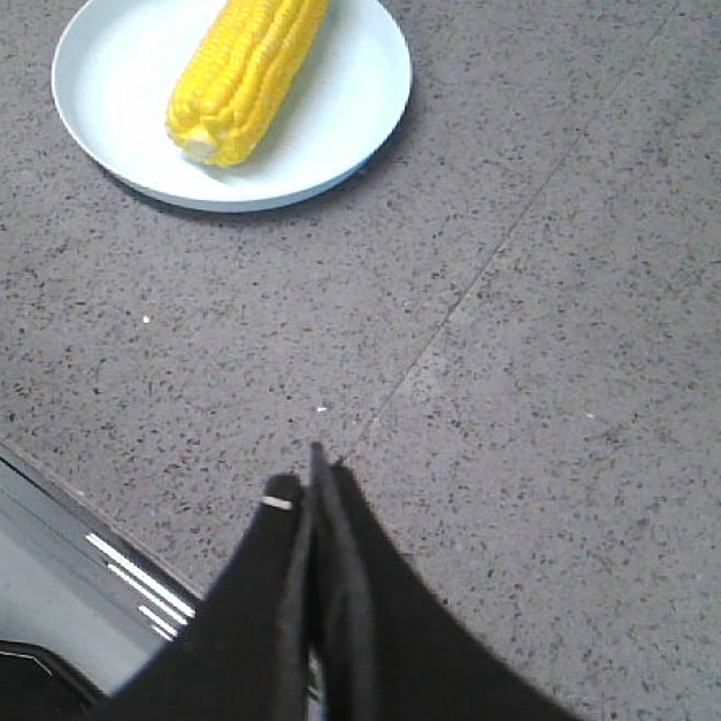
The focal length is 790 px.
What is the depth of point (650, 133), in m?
0.417
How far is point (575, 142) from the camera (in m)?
0.413
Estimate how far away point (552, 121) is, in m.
0.420
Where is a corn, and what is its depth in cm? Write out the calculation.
Location: (231, 91)
Opposite edges: (213, 24), (299, 69)
Span in the image = √((299 − 213)² + (69 − 24)²) = 97 px
Actual span ≈ 4.7 cm
Distance from the camera = focal length × actual span ÷ span in the image = 790 × 4.7 ÷ 97 = 38.3 cm
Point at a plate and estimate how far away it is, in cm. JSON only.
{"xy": [128, 44], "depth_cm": 43.7}
